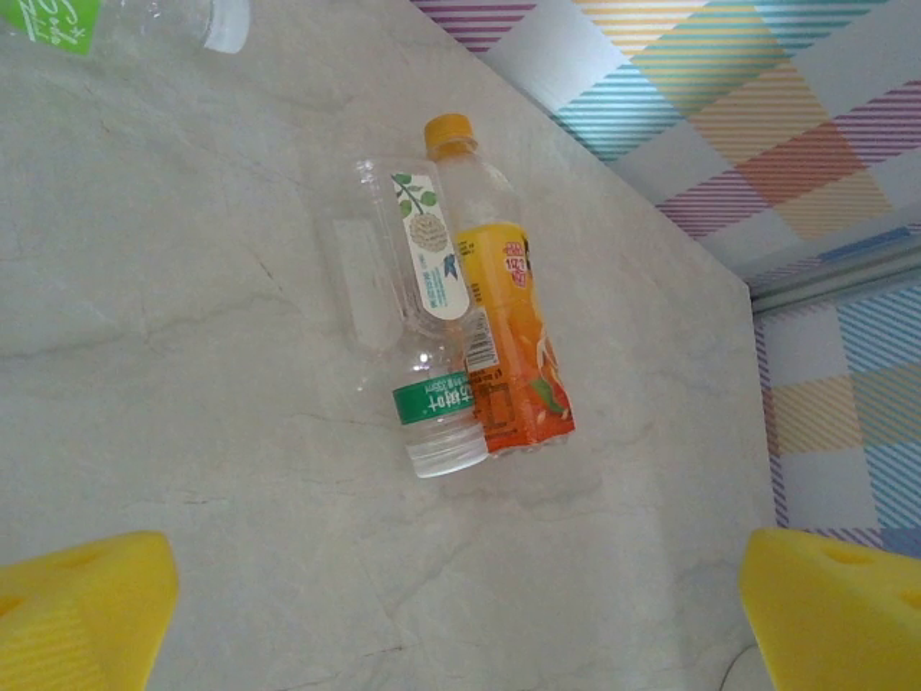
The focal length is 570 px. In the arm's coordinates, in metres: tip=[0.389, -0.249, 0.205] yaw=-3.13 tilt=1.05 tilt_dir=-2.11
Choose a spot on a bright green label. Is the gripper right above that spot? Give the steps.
Bright green label: at (446, 395)
Where the gripper would land: (138, 567)
Gap right in the image ≈ 0.112 m
Gap up in the image ≈ 0.080 m
Image right, in the arm's axes = (cos(yaw), sin(yaw)) = (cos(-3.13), sin(-3.13)) = (-1.000, -0.012)
Image up, in the arm's axes = (-sin(yaw), cos(yaw)) = (0.012, -1.000)
Move = gap right × image right + gap up × image up = 0.112 × (-1.000, -0.012) + 0.080 × (0.012, -1.000) = (-0.111, -0.081) m
New position = tip + move = (0.389, -0.249) + (-0.111, -0.081) = (0.278, -0.330) m
Length of the move = √((-0.111)² + (-0.081)²) = 0.137 m
Lined up (within 0.02 m)? 0.137 ≥ 0.02, so no
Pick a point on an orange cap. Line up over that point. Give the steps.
Orange cap: at (449, 128)
Where the gripper would land: (138, 567)
Gap right in the image ≈ 0.114 m
Gap up in the image ≈ 0.248 m
Image right, in the arm's axes = (cos(yaw), sin(yaw)) = (cos(-3.13), sin(-3.13)) = (-1.000, -0.012)
Image up, in the arm's axes = (-sin(yaw), cos(yaw)) = (0.012, -1.000)
Move = gap right × image right + gap up × image up = 0.114 × (-1.000, -0.012) + 0.248 × (0.012, -1.000) = (-0.111, -0.249) m
New position = tip + move = (0.389, -0.249) + (-0.111, -0.249) = (0.278, -0.498) m
Length of the move = √((-0.111)² + (-0.249)²) = 0.273 m
Lined up before moving (within 0.02 m)? 0.273 ≥ 0.02, so no
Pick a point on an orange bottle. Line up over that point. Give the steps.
Orange bottle: at (523, 402)
Where the gripper would land: (138, 567)
Gap right in the image ≈ 0.156 m
Gap up in the image ≈ 0.082 m
Image right, in the arm's axes = (cos(yaw), sin(yaw)) = (cos(-3.13), sin(-3.13)) = (-1.000, -0.012)
Image up, in the arm's axes = (-sin(yaw), cos(yaw)) = (0.012, -1.000)
Move = gap right × image right + gap up × image up = 0.156 × (-1.000, -0.012) + 0.082 × (0.012, -1.000) = (-0.155, -0.084) m
New position = tip + move = (0.389, -0.249) + (-0.155, -0.084) = (0.234, -0.333) m
Length of the move = √((-0.155)² + (-0.084)²) = 0.176 m
Lined up before moving (within 0.02 m)? 0.176 ≥ 0.02, so no
